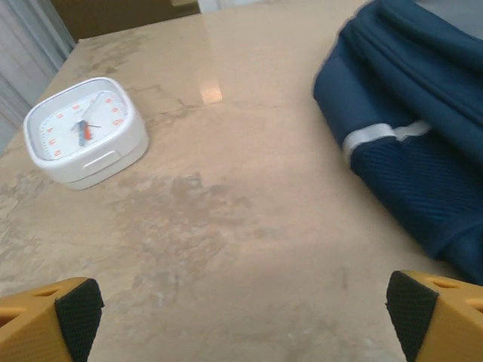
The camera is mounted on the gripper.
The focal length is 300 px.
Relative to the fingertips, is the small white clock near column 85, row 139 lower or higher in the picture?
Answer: higher
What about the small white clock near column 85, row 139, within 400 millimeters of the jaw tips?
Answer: yep
